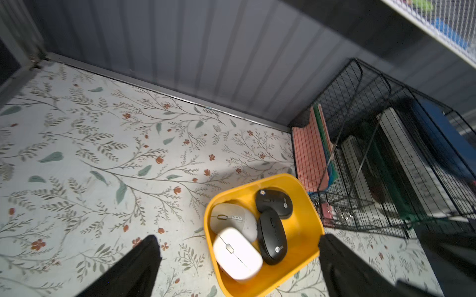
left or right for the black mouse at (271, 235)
right
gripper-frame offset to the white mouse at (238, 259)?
right 2 mm / down 197 mm / forward 110 mm
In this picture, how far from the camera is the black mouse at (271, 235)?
approx. 329 mm
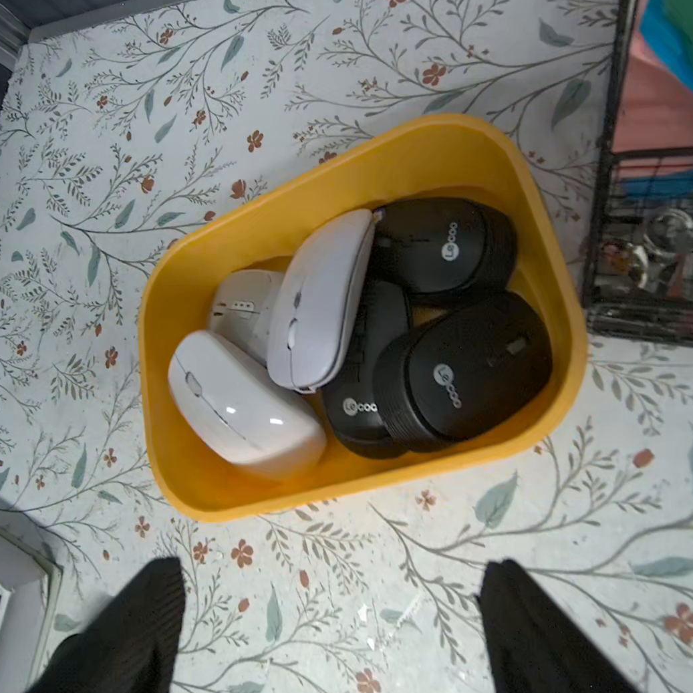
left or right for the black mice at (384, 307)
right
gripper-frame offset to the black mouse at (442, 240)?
right 58 mm / up 15 mm / forward 185 mm
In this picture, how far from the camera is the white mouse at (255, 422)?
approx. 264 mm
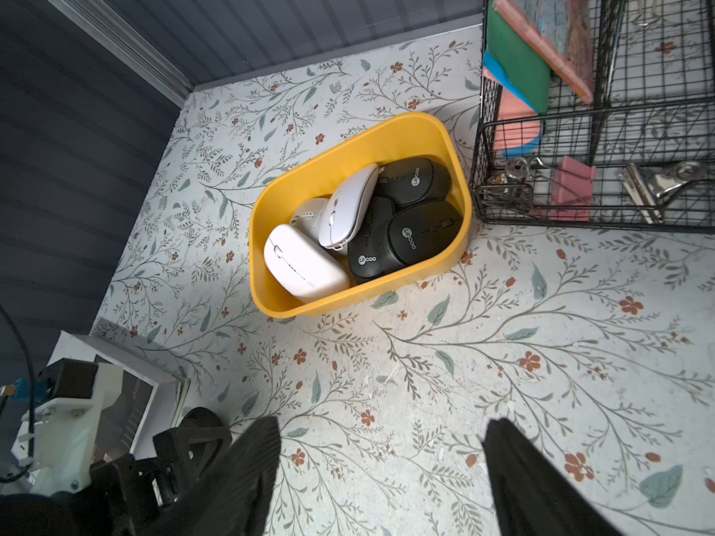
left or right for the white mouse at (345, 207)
left
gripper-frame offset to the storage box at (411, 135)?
right 27 mm / up 55 mm / forward 295 mm
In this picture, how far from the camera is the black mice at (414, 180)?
approx. 329 mm
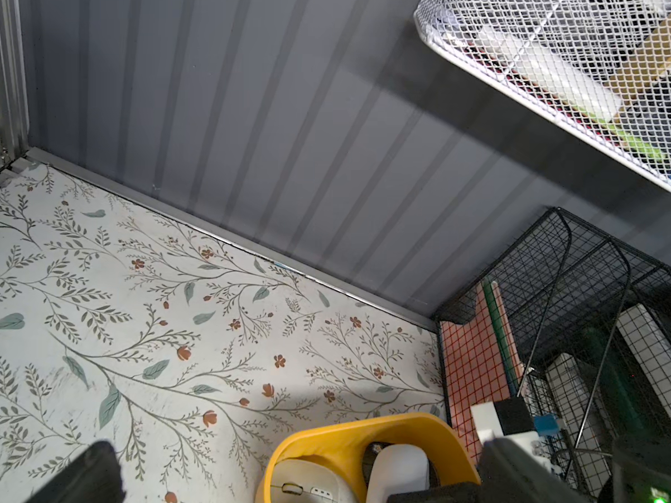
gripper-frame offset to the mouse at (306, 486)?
right 10 mm / down 260 mm / forward 156 mm
